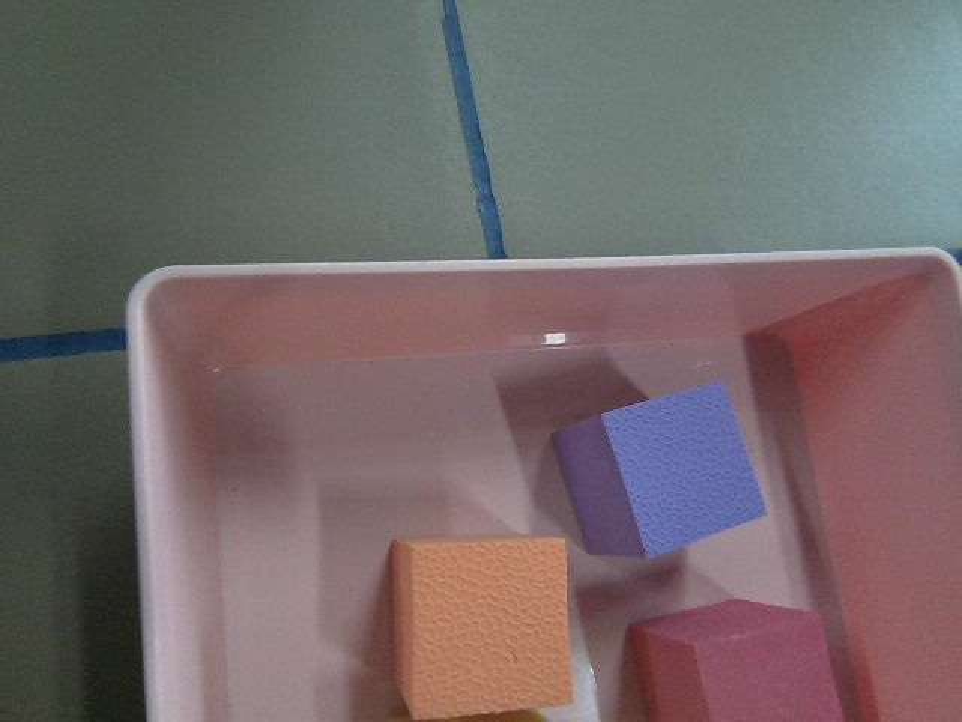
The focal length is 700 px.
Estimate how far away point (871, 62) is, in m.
0.452
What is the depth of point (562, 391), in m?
0.350
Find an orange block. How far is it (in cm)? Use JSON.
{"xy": [481, 623], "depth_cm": 26.0}
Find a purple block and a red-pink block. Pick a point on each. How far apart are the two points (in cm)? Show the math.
Purple block: pixel (662, 468), depth ~ 28.8 cm
Red-pink block: pixel (737, 662), depth ~ 27.8 cm
Offset across the image ~ 8.0 cm
Depth offset = 28.8 - 27.8 = 1.0 cm
Total distance = sqrt(offset across the image**2 + depth offset**2) = sqrt(8.0**2 + 1.0**2) = 8.1 cm
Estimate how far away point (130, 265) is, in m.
0.318
